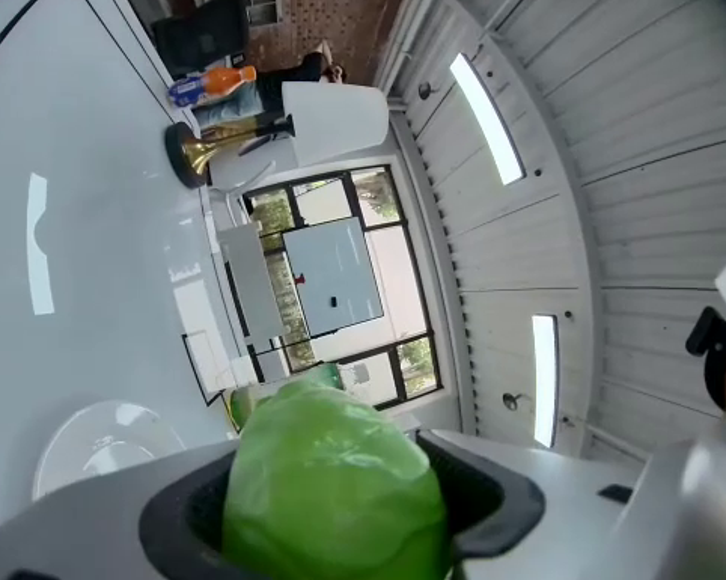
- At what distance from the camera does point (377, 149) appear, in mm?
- Approximately 3029 mm
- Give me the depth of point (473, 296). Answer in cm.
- Approximately 269.6 cm
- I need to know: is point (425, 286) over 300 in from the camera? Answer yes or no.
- No
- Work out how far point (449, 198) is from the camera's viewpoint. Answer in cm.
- Approximately 278.2 cm
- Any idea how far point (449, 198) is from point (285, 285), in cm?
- Approximately 236.5 cm
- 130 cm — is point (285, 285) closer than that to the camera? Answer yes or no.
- No
